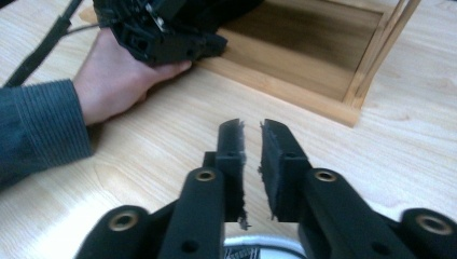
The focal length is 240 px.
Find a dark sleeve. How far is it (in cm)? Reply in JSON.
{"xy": [44, 142], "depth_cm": 21.4}
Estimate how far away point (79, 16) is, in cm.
41.4
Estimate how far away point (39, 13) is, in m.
0.430
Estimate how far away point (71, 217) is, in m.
0.227
